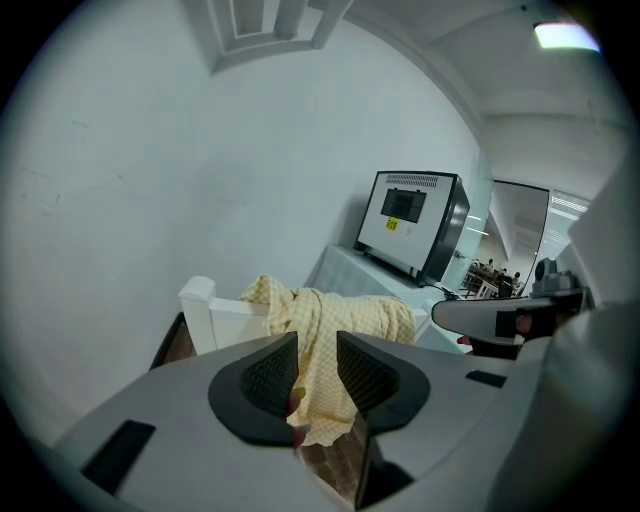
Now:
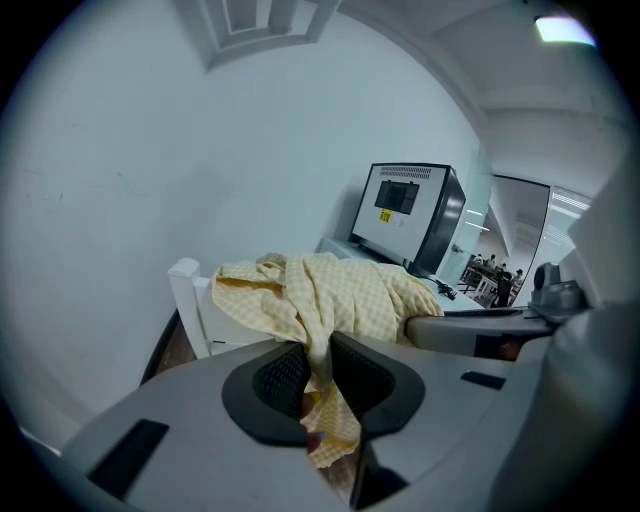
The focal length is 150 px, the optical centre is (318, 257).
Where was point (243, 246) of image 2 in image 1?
[246, 254]
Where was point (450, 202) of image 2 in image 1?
[456, 210]
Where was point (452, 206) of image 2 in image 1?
[457, 214]
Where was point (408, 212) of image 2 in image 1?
[415, 220]
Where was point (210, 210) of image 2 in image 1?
[213, 217]
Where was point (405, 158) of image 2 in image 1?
[408, 166]
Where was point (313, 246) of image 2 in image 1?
[318, 254]
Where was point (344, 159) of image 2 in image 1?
[349, 167]
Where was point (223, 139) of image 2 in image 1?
[227, 145]
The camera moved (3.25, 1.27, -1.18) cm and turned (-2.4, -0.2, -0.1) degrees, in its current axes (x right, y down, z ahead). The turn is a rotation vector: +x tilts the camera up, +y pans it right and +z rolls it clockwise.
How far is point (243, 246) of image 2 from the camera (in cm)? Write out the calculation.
Match in image 1: (246, 254)
Lens distortion: small
With the camera's turn undone = (246, 254) rotated by (2.4, 0.2, 0.1) degrees = (247, 248)
Shift in x = 247 - 243 = 4 px, too small to triangulate
Estimated depth ~ 83.8 cm
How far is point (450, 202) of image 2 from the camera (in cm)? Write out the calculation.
Match in image 1: (456, 210)
Lens distortion: too large to triangulate
Estimated depth ~ 48.5 cm
